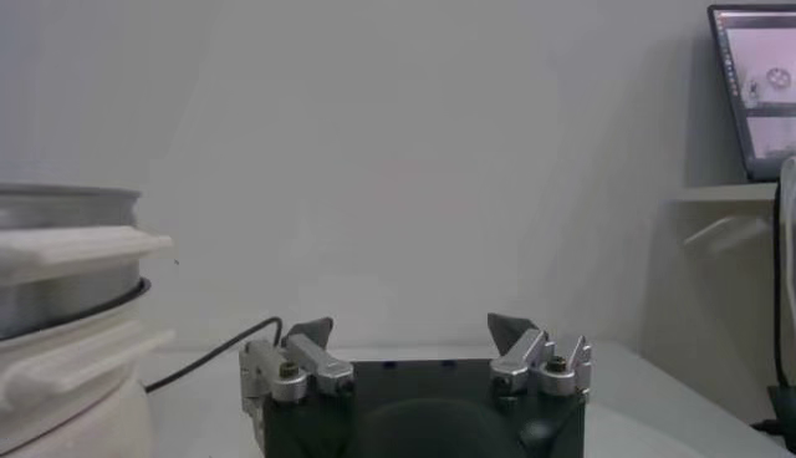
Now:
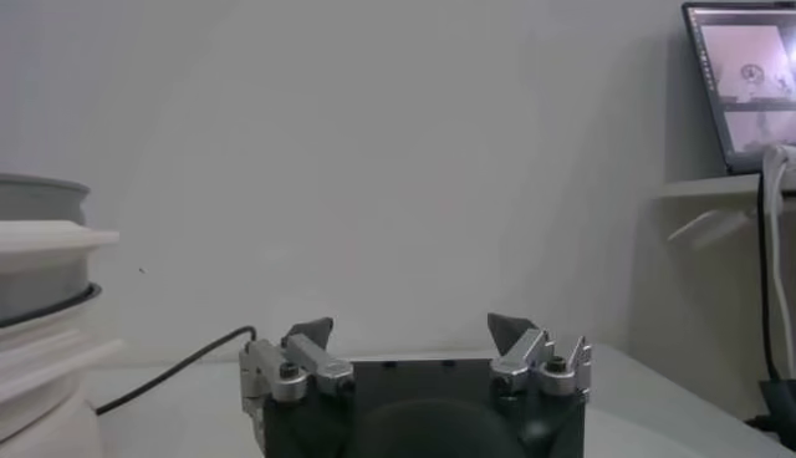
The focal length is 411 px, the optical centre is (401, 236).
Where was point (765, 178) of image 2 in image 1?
[782, 188]
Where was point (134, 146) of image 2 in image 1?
[170, 145]
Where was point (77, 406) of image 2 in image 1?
[132, 386]
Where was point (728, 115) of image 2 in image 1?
[750, 120]
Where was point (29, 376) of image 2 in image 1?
[102, 362]
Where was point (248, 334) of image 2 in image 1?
[274, 324]
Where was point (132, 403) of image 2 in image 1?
[168, 386]
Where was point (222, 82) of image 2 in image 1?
[251, 84]
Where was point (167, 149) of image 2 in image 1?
[200, 148]
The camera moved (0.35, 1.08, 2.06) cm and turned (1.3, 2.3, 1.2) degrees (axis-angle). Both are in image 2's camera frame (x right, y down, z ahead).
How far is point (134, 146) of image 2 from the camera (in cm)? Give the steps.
Same point in image 1: (170, 145)
Lens distortion: small
Corrected for the turn = (170, 145) rotated by (-1.3, -2.3, -1.2) degrees = (147, 158)
Disparity in x = 147 - 134 = 13 px
Pixels from centre = 147 - 401 = -254 px
Depth = (focal length * move right - pixels from centre * move ahead) / disparity = (411 * 0.35 - (-254) * 2.06) / 13 = (143.85 - (-523.24)) / 13 = 667.09 / 13 = 51.3 cm
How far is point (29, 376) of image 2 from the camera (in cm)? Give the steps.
Same point in image 1: (102, 362)
Lens distortion: small
Corrected for the turn = (102, 362) rotated by (-1.3, -2.3, -1.2) degrees = (77, 383)
Disparity in x = 77 - 29 = 48 px
Pixels from centre = 77 - 401 = -324 px
Depth = (focal length * move right - pixels from centre * move ahead) / disparity = (411 * 0.35 - (-324) * 2.06) / 48 = (143.85 - (-667.44)) / 48 = 811.29 / 48 = 16.9 cm
